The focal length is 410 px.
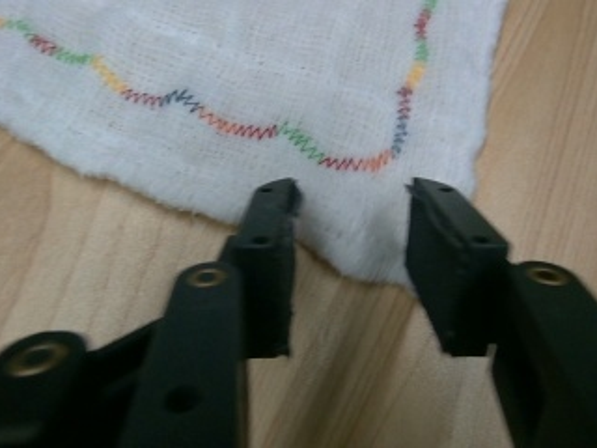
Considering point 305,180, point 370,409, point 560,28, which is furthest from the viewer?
point 560,28

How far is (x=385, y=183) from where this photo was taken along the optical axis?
11.8 cm

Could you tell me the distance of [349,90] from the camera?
0.130 m

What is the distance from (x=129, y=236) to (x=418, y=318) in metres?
0.081

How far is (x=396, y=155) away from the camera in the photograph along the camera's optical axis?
0.399 feet

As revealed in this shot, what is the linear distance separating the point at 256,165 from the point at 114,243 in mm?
44

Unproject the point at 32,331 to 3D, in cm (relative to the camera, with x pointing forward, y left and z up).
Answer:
(10.5, 6.6, -2.7)

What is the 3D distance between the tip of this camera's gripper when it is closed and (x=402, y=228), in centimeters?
2.0

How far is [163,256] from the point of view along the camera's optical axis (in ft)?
0.365

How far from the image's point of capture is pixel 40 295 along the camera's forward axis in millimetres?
108

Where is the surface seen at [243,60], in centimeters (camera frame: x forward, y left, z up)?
(13.3, 1.8, 5.3)

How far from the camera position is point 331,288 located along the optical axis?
4.27 inches

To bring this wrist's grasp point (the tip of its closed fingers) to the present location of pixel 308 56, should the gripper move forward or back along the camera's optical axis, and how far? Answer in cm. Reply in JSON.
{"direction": "forward", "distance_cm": 2.7}

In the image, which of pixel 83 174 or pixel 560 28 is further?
pixel 560 28

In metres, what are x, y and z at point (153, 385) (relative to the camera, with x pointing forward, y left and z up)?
(0.052, 0.018, -0.020)

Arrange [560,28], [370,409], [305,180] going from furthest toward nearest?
[560,28]
[305,180]
[370,409]

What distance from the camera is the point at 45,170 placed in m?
0.120

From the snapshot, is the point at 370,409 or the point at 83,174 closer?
the point at 370,409

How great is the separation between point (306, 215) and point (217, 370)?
6.6cm

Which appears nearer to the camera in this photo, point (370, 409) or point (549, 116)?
point (370, 409)

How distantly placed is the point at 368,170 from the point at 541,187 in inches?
2.11

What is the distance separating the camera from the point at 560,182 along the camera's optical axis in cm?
11.9

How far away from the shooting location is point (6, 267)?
0.110 metres

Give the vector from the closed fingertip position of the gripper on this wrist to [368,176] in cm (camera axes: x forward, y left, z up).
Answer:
(1.2, -0.9, 1.0)

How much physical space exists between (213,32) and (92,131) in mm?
51

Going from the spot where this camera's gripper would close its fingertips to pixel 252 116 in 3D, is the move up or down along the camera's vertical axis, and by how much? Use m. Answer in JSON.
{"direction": "up", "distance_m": 0.029}
